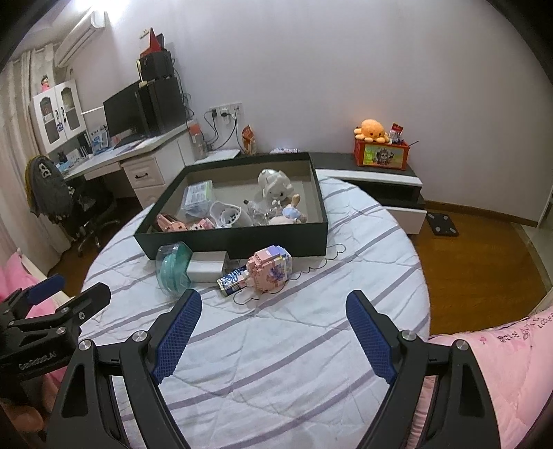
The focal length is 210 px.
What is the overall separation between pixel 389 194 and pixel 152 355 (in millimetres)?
1268

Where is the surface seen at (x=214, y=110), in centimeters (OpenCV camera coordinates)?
(-42.9, -80.8, 129.8)

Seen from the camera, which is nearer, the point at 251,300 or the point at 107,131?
the point at 251,300

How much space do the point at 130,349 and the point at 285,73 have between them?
4.743 feet

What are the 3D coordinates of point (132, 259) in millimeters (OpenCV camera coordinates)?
(-246, 57, 301)

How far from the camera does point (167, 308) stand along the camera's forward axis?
22.8 centimetres

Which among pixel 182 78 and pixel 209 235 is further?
pixel 182 78

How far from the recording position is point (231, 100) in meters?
1.25

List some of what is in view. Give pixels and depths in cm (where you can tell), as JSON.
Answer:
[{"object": "clear case", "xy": [173, 268]}, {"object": "small blue patterned carton", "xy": [230, 282], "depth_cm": 24.3}, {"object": "low cabinet", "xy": [380, 180], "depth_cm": 104.2}, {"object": "dark open box", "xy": [242, 244], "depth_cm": 26.8}, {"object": "white block", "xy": [206, 267], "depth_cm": 25.5}]

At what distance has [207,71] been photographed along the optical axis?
112.2 centimetres

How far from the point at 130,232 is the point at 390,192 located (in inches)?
47.61

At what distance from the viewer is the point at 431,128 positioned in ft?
3.56

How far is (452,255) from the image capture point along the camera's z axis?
3.429ft

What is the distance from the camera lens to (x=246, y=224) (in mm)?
293

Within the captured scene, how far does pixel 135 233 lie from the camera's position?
10.74 inches

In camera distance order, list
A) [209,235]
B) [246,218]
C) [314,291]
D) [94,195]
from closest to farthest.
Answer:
[314,291] < [209,235] < [246,218] < [94,195]

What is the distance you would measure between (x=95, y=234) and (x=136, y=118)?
110.8cm

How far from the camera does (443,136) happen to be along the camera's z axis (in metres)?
1.09
